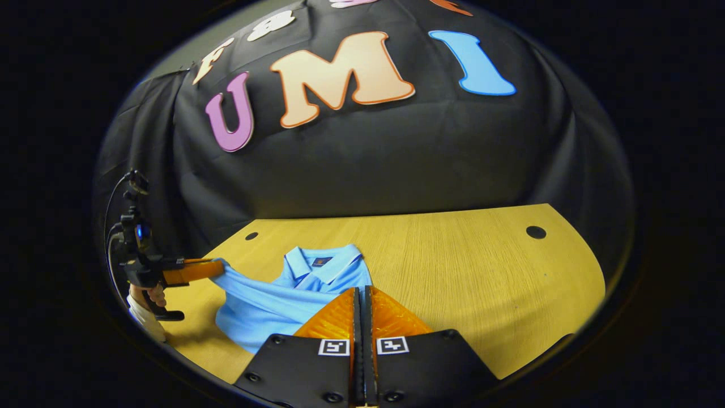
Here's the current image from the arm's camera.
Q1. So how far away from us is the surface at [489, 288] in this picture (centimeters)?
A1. Somewhere near 21.1 centimeters.

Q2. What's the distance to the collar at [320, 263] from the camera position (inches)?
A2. I'd say 14.3 inches.

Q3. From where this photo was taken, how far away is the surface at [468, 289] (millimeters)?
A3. I'd estimate 226 millimeters.

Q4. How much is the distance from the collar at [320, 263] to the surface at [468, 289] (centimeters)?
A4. ~29.2 centimeters

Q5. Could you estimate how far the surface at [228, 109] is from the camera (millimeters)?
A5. 392 millimeters from the camera.

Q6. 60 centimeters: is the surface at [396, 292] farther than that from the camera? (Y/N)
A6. N

